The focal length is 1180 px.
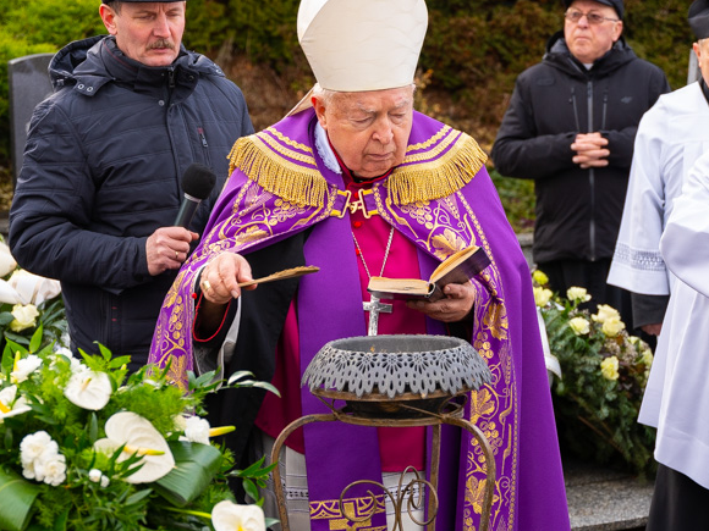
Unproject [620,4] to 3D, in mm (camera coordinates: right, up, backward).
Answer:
(1484, 1460, -6636)

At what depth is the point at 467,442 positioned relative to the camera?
3.08 m

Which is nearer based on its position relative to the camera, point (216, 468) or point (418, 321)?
point (216, 468)

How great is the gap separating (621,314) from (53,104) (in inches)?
153

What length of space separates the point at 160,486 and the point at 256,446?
2.97ft

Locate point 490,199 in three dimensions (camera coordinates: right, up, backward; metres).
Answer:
(0.37, 0.18, -3.26)

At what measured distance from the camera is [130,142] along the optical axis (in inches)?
159

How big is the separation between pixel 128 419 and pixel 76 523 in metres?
0.22

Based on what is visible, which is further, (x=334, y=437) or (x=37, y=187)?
(x=37, y=187)

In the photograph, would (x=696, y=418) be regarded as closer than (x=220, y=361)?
No

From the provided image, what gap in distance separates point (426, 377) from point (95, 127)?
6.89 ft

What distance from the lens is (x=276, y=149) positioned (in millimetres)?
3182

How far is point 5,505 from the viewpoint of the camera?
2.13m

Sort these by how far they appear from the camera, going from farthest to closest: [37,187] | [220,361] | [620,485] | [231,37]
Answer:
[231,37] > [620,485] > [37,187] > [220,361]

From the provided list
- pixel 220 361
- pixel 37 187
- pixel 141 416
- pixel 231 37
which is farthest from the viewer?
pixel 231 37

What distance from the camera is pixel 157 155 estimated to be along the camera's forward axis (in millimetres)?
4062

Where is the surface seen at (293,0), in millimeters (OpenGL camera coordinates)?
(-617, 2701, -12077)

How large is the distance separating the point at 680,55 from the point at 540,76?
22.9 ft

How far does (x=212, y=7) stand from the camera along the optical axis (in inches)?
461

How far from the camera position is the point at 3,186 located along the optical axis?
9666 millimetres

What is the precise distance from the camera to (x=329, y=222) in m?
3.11

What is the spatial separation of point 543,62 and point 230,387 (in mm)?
4570

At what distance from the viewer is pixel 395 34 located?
118 inches
